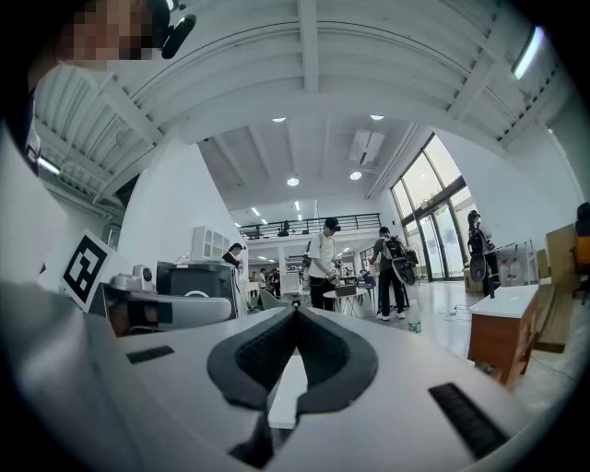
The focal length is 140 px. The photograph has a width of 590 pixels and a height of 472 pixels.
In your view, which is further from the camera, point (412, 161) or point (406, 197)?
point (406, 197)

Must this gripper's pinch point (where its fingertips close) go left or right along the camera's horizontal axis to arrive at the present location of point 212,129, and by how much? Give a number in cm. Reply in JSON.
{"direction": "left", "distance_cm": 86.6}

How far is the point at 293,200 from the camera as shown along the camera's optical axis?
598.0cm

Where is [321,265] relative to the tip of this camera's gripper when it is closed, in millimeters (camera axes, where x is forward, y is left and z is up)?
(1583, -302, -298)

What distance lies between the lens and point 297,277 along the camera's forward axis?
11.071 ft

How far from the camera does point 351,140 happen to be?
13.066 feet

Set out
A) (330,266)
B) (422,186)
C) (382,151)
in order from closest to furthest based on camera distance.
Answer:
1. (330,266)
2. (422,186)
3. (382,151)

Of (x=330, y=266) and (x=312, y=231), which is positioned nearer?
(x=330, y=266)

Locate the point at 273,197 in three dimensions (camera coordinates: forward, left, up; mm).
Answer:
(5949, 1065, 1765)

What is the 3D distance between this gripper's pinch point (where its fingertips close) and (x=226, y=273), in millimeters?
1271

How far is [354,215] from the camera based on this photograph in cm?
610.0

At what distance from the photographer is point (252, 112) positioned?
101.1cm

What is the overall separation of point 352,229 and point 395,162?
3214mm

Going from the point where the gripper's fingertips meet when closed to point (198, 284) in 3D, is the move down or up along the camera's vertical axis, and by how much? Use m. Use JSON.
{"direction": "down", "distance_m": 0.332}

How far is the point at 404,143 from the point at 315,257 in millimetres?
4678

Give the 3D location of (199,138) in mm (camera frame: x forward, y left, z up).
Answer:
(1146, 1074, 1087)

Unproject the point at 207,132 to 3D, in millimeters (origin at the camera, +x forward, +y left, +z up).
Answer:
(1097, 937, 1104)

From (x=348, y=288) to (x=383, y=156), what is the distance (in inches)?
215.90

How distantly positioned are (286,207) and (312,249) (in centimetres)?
487.0

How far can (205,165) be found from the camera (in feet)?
8.610

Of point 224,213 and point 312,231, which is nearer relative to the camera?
point 224,213

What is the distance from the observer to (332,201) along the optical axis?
20.683ft

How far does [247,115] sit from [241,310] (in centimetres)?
195.2

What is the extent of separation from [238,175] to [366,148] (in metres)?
5.005

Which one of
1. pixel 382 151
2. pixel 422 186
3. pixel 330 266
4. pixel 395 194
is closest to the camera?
pixel 330 266

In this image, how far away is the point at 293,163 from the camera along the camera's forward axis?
502.4cm

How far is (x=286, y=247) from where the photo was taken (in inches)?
233.63
